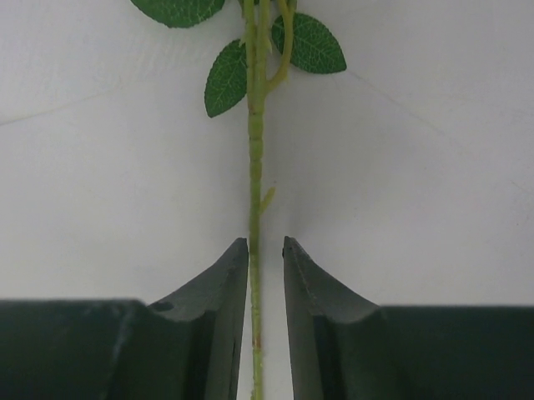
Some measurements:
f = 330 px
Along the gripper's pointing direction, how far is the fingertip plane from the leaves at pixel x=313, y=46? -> 0.047 m.
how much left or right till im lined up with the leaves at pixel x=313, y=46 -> About 0.019 m right.
